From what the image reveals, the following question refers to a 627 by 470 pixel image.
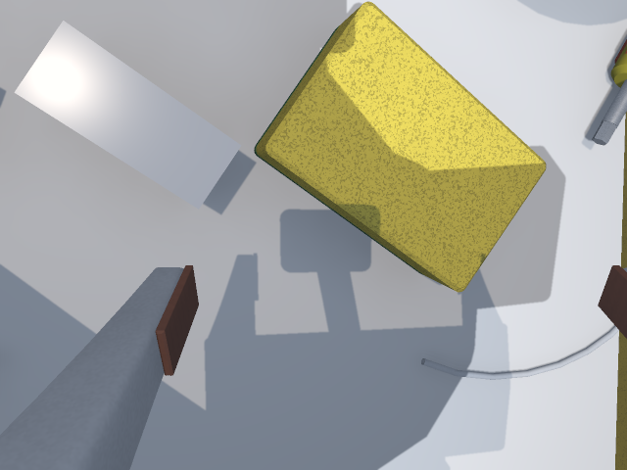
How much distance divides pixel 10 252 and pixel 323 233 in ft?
0.442

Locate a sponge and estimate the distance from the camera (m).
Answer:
[402, 150], 0.187 m

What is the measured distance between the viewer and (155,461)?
0.220 meters

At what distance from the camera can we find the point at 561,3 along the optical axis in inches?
9.33

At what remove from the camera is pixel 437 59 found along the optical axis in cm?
22.5

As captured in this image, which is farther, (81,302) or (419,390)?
(419,390)

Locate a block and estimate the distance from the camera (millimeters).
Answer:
(127, 116), 158 millimeters

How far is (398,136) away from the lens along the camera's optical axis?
0.186 m

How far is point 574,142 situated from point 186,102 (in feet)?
0.670

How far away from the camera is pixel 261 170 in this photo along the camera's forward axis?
0.212 metres

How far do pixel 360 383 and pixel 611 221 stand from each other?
0.566 ft

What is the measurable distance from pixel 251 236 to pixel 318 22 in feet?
0.334

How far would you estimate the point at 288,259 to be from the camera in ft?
0.727

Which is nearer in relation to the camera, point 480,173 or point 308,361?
point 480,173

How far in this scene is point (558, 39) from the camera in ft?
0.787

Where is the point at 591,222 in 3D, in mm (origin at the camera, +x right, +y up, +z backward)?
(158, 7, -263)

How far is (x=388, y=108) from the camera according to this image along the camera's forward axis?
0.183m

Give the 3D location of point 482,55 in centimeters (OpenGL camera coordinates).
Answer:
(8.4, 9.0, -23.0)
